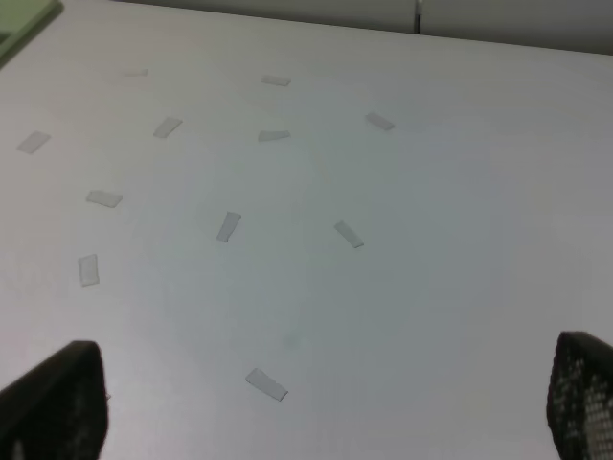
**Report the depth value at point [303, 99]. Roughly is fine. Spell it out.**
sixty-two centimetres

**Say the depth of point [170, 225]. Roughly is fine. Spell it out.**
fifty-one centimetres

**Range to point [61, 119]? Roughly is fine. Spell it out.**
sixty-two centimetres

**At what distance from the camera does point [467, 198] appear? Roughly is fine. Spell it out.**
fifty-one centimetres

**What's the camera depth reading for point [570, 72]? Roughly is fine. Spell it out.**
sixty-two centimetres

